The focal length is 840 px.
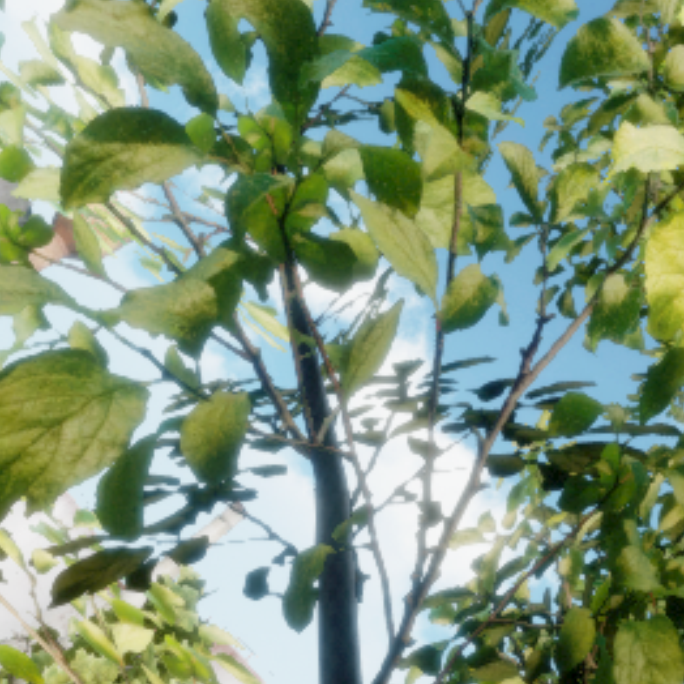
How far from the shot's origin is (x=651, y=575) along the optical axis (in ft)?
5.31

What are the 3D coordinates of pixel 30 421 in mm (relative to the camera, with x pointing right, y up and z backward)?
(-417, -104, -1131)

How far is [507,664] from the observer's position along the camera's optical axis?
9.53 feet

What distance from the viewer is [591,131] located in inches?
152

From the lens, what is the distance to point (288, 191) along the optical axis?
124 cm

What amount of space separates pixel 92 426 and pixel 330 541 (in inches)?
26.1

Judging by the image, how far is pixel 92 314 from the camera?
1.15 metres

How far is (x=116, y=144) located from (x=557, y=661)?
3.89ft

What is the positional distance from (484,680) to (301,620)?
1.83 m

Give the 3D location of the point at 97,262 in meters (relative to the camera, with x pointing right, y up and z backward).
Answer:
(-0.55, 0.18, -1.90)

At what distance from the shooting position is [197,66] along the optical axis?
1160 millimetres

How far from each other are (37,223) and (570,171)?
121 centimetres

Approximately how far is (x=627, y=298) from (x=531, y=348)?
8.9 inches

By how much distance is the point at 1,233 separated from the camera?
1997 mm

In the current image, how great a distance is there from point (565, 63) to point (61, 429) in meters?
1.00

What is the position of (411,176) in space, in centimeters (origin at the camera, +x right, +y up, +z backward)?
(11, 26, -131)

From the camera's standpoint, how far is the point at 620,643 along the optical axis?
1608 millimetres

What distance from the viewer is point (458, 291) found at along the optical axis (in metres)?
1.37
